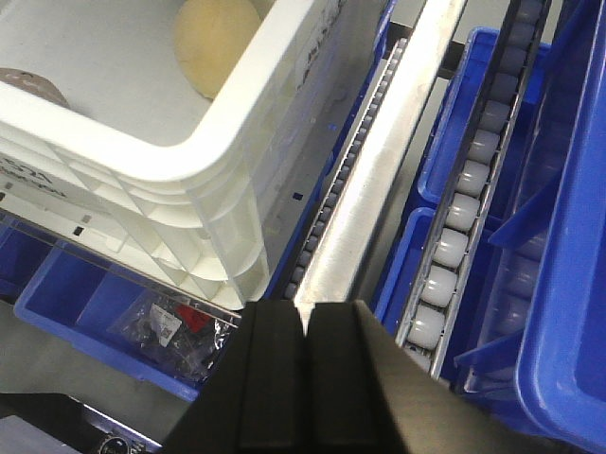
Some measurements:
### Between pixel 537,324 and pixel 64,392, what's closest to the camera?
Pixel 537,324.

### Is it pixel 428,441 or pixel 511,291 that's closer to the camera?
Pixel 428,441.

### Out of pixel 583,215 and pixel 440,400, which is closer in?
Pixel 440,400.

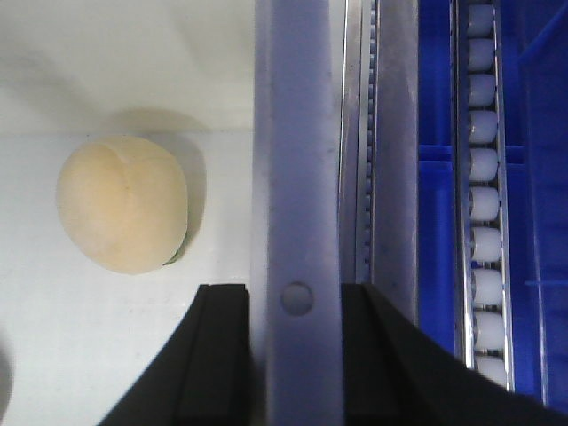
### Between pixel 238,221 and pixel 493,139, what's closest to the camera?
Pixel 238,221.

### Is it pixel 286,88 or pixel 155,62 that's closer to the camera?
Pixel 286,88.

### Out of pixel 35,77 and pixel 181,207, which is closer in?
Pixel 35,77.

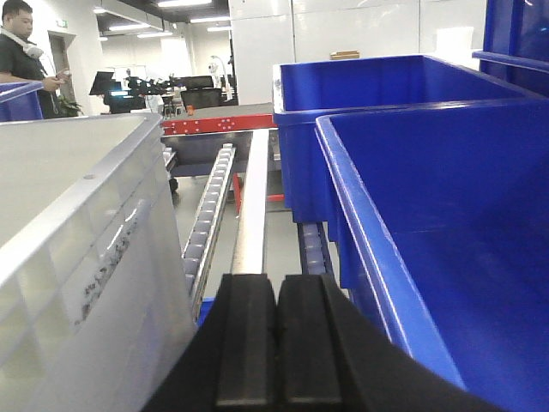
### Between pixel 59,294 and pixel 45,136, what's closest to the camera?
Pixel 59,294.

### Is it pixel 286,181 or pixel 15,276 that's closer to the camera?
Pixel 15,276.

### Out of pixel 120,205 and pixel 172,293, which is closer in?
Pixel 120,205.

